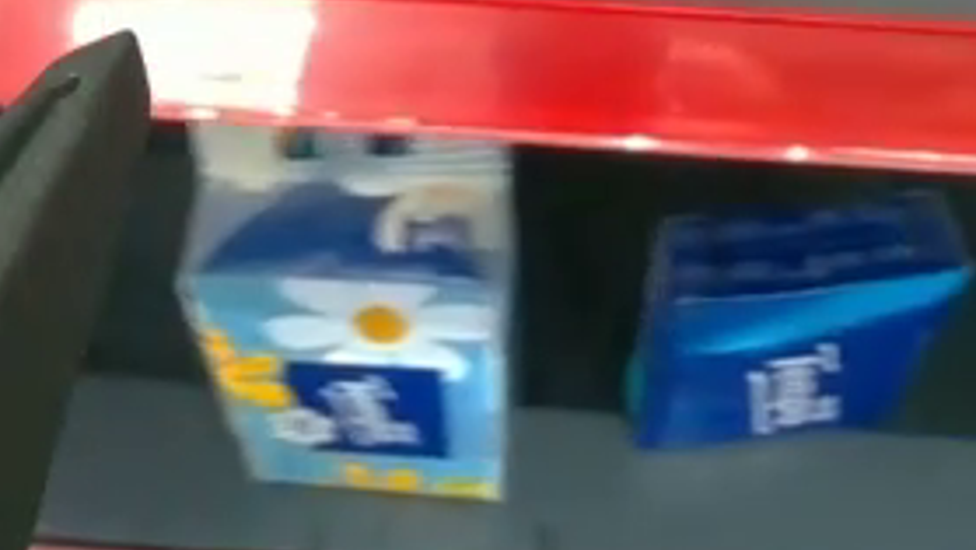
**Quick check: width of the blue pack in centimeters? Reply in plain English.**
Around 16.0 centimetres across.

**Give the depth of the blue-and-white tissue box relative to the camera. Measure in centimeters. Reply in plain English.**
Close to 51.3 centimetres.

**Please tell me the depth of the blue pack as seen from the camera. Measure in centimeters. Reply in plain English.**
Looks like 56.7 centimetres.

